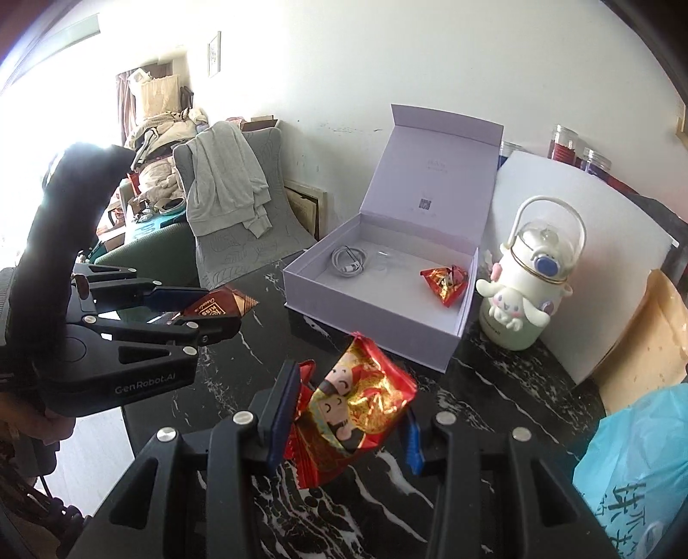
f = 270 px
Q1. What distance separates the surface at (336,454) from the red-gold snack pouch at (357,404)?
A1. 2.2 cm

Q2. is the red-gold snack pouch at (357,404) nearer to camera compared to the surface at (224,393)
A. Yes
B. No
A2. A

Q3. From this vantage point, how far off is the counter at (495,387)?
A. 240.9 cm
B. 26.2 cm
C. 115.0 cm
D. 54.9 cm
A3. B

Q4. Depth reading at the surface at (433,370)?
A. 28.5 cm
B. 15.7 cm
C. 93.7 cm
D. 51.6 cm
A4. A

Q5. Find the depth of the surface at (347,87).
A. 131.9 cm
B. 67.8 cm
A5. B

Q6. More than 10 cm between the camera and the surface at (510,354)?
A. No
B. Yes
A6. B

